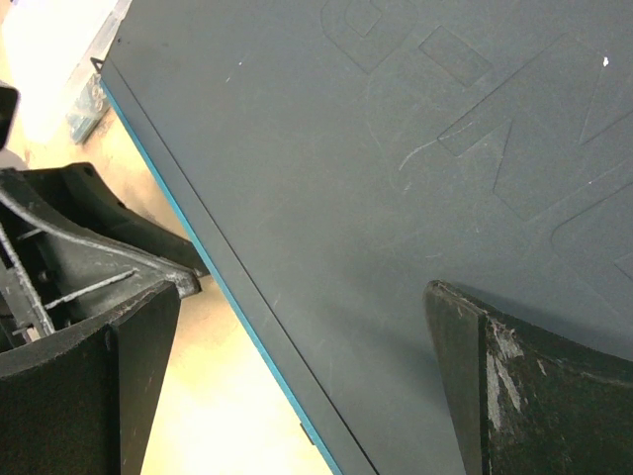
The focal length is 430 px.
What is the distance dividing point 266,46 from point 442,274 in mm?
143

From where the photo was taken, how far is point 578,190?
0.445 ft

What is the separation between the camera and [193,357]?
295 millimetres

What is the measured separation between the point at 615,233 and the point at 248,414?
218 mm

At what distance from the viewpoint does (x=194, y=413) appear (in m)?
0.29

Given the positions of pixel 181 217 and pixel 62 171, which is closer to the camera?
pixel 181 217

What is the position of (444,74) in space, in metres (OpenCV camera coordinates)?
(0.048, -0.061, 0.162)

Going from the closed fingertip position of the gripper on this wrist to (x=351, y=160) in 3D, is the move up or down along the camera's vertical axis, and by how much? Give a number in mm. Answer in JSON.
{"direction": "up", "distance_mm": 61}

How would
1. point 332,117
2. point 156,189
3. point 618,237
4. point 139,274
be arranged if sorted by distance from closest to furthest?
point 618,237
point 332,117
point 139,274
point 156,189

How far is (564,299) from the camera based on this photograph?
0.448 ft

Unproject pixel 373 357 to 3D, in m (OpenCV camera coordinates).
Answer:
(0.023, 0.048, 0.173)

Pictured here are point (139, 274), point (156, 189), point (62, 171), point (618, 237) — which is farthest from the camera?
point (156, 189)

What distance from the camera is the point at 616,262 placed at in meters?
0.13

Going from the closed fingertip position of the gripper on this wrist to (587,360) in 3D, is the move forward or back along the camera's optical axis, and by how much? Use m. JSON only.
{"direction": "back", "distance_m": 0.069}

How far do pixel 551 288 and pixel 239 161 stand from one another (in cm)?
15.3

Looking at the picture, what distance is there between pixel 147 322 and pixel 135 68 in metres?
0.23

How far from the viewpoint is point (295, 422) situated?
0.796ft

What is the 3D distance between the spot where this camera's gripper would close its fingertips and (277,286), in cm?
5.8

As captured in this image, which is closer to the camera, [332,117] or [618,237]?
[618,237]

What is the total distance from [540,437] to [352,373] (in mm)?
105

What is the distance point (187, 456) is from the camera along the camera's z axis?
0.965 feet

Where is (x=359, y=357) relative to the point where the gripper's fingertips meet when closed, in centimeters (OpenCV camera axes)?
(2.3, 2.1, 2.9)

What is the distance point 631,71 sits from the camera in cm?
12.9

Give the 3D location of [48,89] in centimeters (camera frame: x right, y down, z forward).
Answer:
(-22.8, -12.6, 35.9)

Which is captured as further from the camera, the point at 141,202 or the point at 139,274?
the point at 141,202

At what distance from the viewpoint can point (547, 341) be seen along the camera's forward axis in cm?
9.0

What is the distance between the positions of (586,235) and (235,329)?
0.20m
